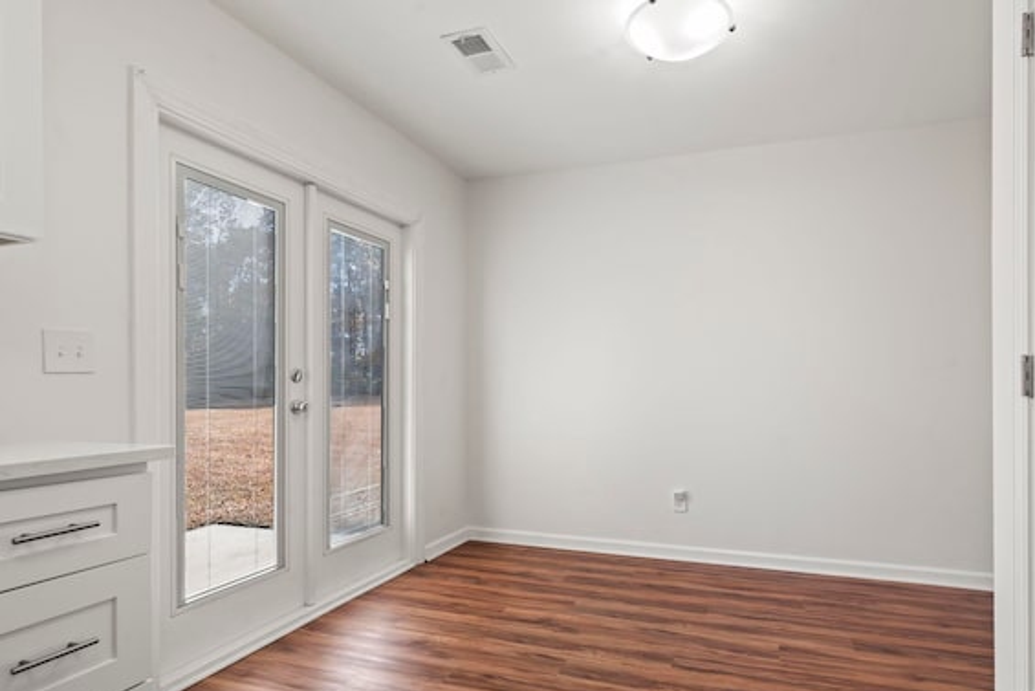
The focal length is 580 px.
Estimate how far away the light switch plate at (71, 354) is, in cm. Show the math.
Edge pixels: (41, 352), (94, 352)
Physical size ~ 15.4 cm
Size in the image = 94 - 41 = 53 px
Distance = focal length * physical size / size in the image = 580 * 15.4 / 53 = 168.5 cm
